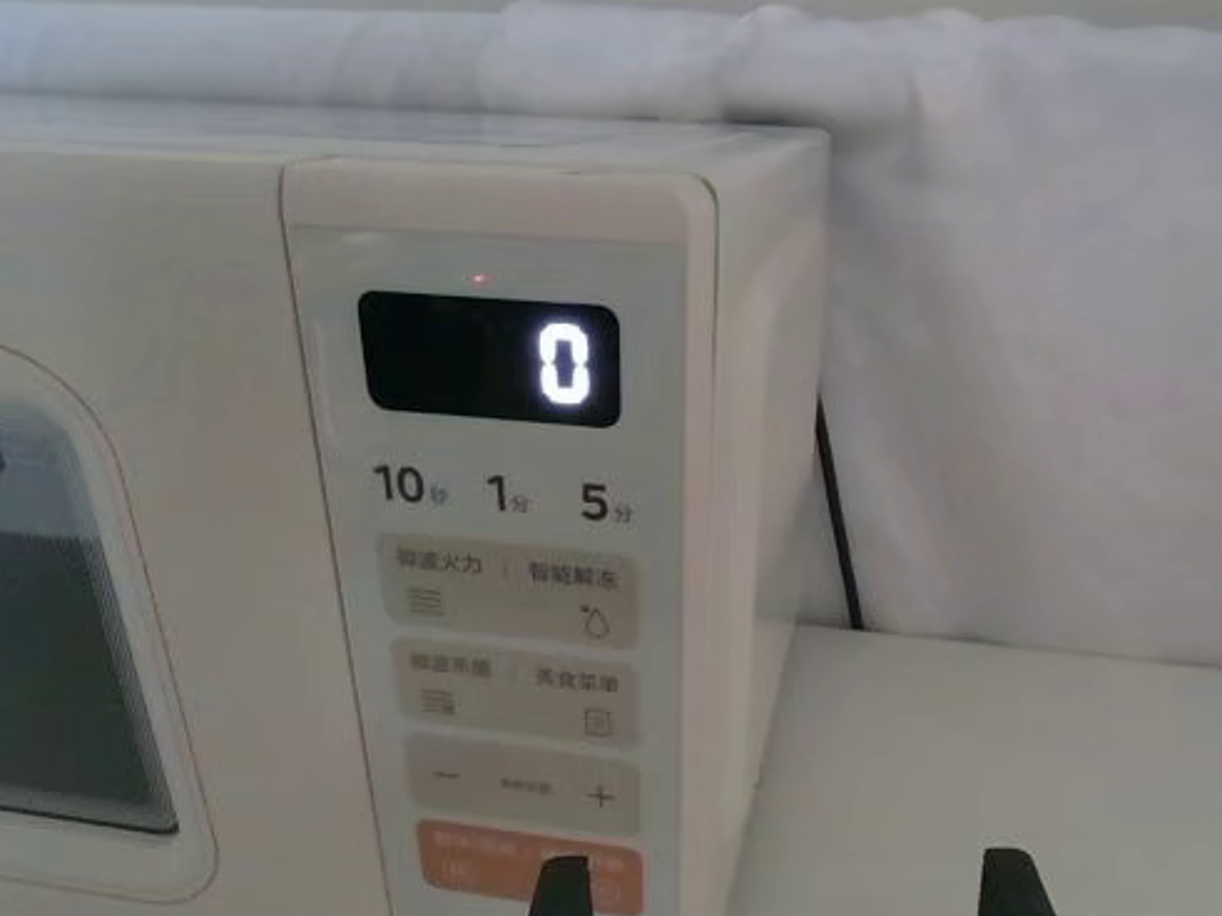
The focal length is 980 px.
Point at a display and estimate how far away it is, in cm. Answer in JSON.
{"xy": [444, 354], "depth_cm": 19.1}
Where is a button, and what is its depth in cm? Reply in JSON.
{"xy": [571, 790], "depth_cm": 23.2}
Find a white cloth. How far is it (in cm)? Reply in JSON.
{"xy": [1178, 389], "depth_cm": 44.8}
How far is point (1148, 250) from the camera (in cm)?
42.5
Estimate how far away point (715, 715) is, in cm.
23.8
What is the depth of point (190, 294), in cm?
19.4
